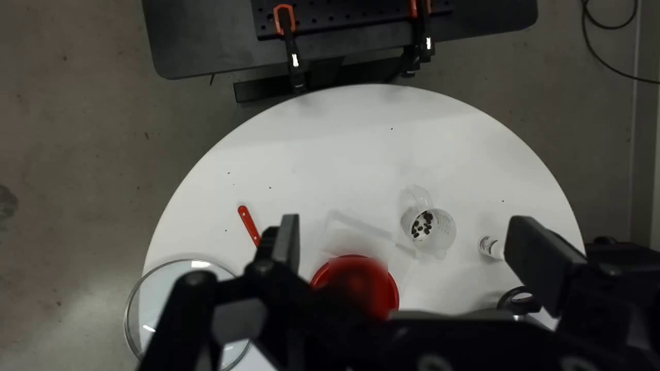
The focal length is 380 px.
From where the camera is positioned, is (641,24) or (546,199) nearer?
(546,199)

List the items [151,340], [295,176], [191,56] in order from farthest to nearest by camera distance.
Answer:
[295,176] > [191,56] > [151,340]

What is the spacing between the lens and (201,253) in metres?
0.73

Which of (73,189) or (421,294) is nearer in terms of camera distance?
(421,294)

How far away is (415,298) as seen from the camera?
2.502ft

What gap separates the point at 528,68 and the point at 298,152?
1175mm

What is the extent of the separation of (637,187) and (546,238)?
70.58 inches

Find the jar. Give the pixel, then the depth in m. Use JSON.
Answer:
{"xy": [442, 232], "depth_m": 0.747}

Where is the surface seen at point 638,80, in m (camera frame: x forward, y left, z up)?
(1.478, -1.200, 0.416)

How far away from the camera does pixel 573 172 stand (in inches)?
59.43

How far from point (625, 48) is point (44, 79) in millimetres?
2149

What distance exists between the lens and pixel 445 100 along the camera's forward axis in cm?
72.2

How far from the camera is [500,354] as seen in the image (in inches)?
3.37

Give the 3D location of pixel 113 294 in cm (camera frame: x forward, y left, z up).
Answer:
(139.5, 80.2, -40.0)

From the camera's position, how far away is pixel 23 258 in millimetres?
1359

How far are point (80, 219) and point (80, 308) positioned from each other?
1.091 feet

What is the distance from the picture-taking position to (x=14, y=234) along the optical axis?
4.425 feet

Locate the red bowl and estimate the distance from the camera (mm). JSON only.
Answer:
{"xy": [393, 297], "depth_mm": 715}

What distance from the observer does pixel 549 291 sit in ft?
0.43
